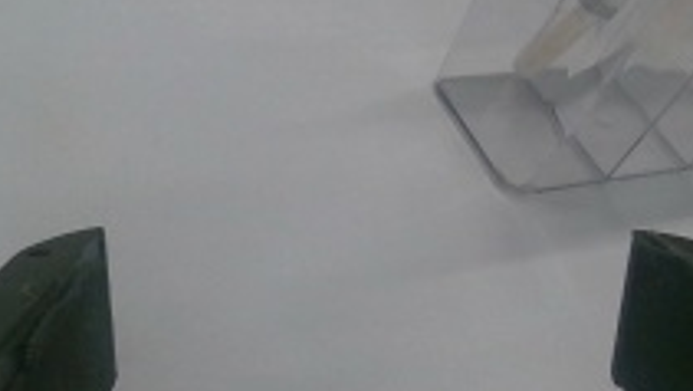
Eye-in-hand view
Prompt: Range to the point at column 599, row 225?
A) 93 cm
B) 25 cm
C) 48 cm
Response: B

Prompt: Tell me whether the point at column 188, row 57 is closer to the camera than the point at column 1, row 93.
A) Yes
B) No
Response: B

Prompt: What is the distance between the camera and the point at column 563, row 73?
A) 39 cm
B) 22 cm
C) 12 cm
Response: B

Prompt: Say which is more distant from the camera: the point at column 129, row 83 or the point at column 681, row 320.
A) the point at column 681, row 320
B) the point at column 129, row 83
Response: B

Prompt: How far is the point at column 458, row 317 from where the picture was taken?
A) 11 cm
B) 20 cm
Response: B

Prompt: How far is the point at column 1, row 93 to the point at column 129, row 83?
A) 4 cm
B) 36 cm
C) 8 cm
D) 17 cm
Response: A

Prompt: Between the point at column 599, row 225 and the point at column 563, row 73, how far is it?
A) 6 cm
B) 11 cm
Response: A

